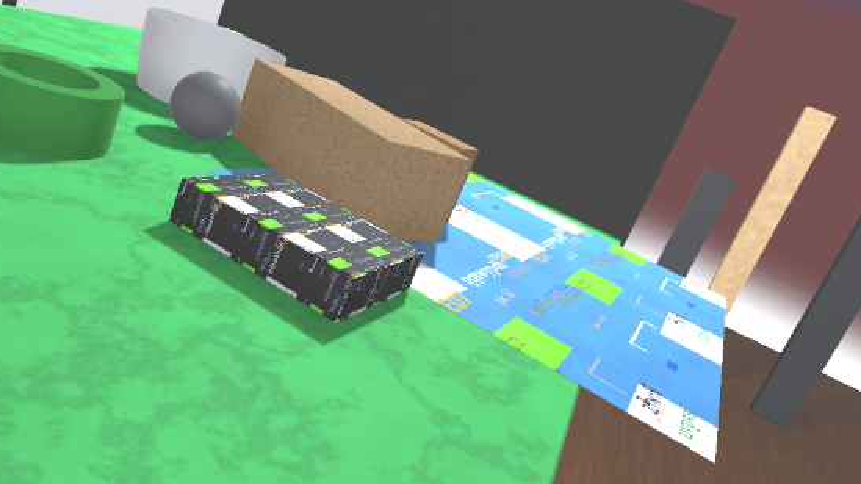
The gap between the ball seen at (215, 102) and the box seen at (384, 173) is 2.3 cm.
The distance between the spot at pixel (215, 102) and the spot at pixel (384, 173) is 18.8 cm.
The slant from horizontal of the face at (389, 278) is 90°.
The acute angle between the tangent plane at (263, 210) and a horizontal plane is 0°.
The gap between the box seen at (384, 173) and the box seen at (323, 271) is 4.5 cm.
